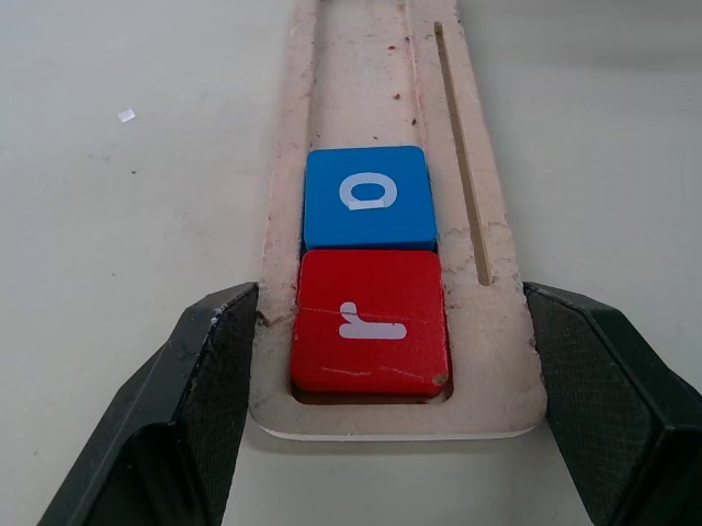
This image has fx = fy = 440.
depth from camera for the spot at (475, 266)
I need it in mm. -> Close to 100 millimeters.
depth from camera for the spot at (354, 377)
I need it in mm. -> Close to 83 millimeters.
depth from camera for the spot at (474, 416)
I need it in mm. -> Close to 81 millimeters.
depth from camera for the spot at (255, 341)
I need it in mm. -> Close to 94 millimeters.
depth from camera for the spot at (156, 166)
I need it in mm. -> Close to 133 millimeters.
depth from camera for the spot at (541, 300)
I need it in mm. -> Close to 96 millimeters.
